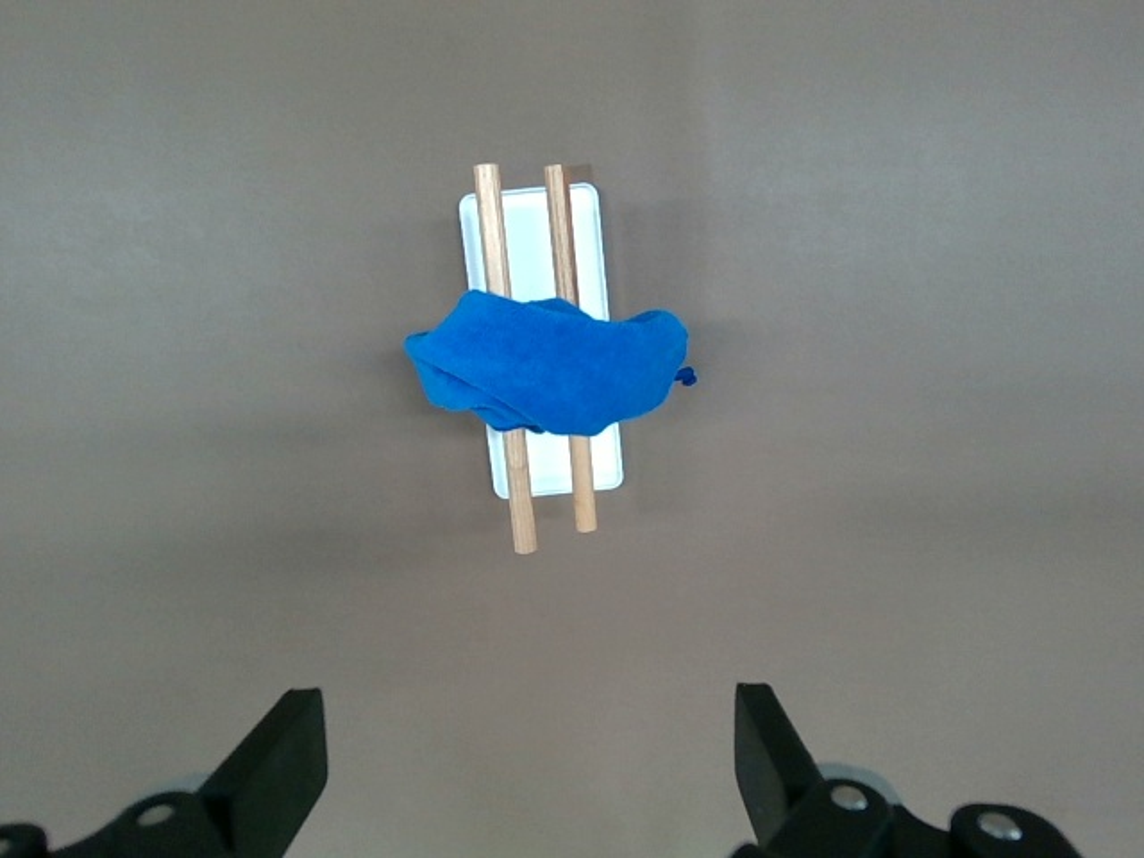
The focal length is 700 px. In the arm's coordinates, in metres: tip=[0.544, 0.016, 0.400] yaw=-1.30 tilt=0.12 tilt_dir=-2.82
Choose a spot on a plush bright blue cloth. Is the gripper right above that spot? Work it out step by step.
Plush bright blue cloth: at (538, 365)
Where the gripper would land: (560, 410)
Gap right in the picture ≈ -0.009 m
Gap up in the picture ≈ 0.053 m
Picture right, in the arm's axes = (cos(yaw), sin(yaw)) = (cos(-1.30), sin(-1.30)) = (0.267, -0.964)
Picture up, in the arm's axes = (-sin(yaw), cos(yaw)) = (0.964, 0.267)
Move = gap right × picture right + gap up × picture up = -0.009 × (0.267, -0.964) + 0.053 × (0.964, 0.267) = (0.049, 0.023) m
New position = tip + move = (0.544, 0.016) + (0.049, 0.023) = (0.593, 0.039) m
Length of the move = √(0.049² + 0.023²) = 0.054 m
Lined up (within 0.02 m)? 0.054 ≥ 0.02, so no
